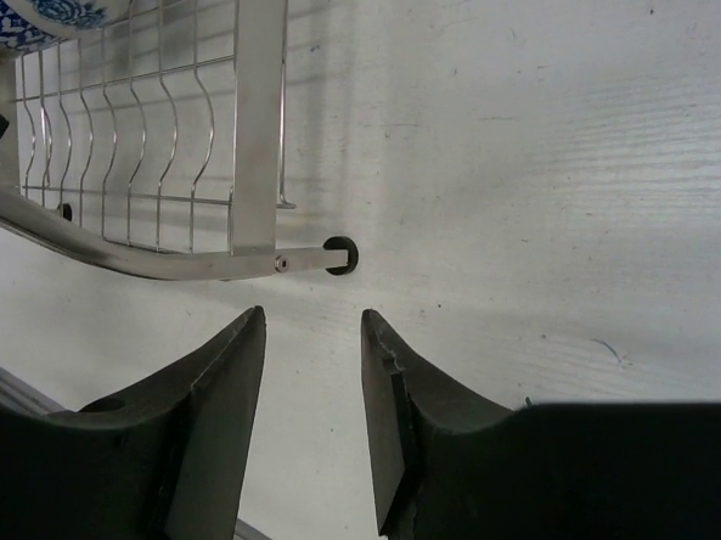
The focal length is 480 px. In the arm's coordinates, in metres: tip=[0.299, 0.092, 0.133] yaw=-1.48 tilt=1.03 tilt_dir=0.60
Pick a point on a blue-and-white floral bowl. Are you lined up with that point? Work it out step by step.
Blue-and-white floral bowl: pixel (4, 13)
Where the gripper would land, going straight down: (466, 293)
Gap right in the picture ≈ -0.257 m
Gap up in the picture ≈ 0.169 m
Picture right, in the arm's axes = (cos(yaw), sin(yaw)) = (cos(-1.48), sin(-1.48)) = (0.091, -0.996)
Picture up, in the arm's axes = (-sin(yaw), cos(yaw)) = (0.996, 0.091)
Move = gap right * picture right + gap up * picture up = -0.257 * (0.091, -0.996) + 0.169 * (0.996, 0.091) = (0.145, 0.271) m
New position = tip + move = (0.299, 0.092) + (0.145, 0.271) = (0.444, 0.363) m
Length of the move = sqrt(0.145^2 + 0.271^2) = 0.307 m
Lined up (within 0.02 m)? 0.307 >= 0.02, so no
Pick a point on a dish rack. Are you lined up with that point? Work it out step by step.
Dish rack: pixel (114, 174)
Where the gripper would land, going straight down: (466, 293)
Gap right in the picture ≈ -0.348 m
Gap up in the picture ≈ 0.090 m
Picture right, in the arm's axes = (cos(yaw), sin(yaw)) = (cos(-1.48), sin(-1.48)) = (0.091, -0.996)
Picture up, in the arm's axes = (-sin(yaw), cos(yaw)) = (0.996, 0.091)
Move = gap right * picture right + gap up * picture up = -0.348 * (0.091, -0.996) + 0.090 * (0.996, 0.091) = (0.058, 0.355) m
New position = tip + move = (0.299, 0.092) + (0.058, 0.355) = (0.357, 0.447) m
Length of the move = sqrt(0.058^2 + 0.355^2) = 0.360 m
Lined up (within 0.02 m)? 0.360 >= 0.02, so no
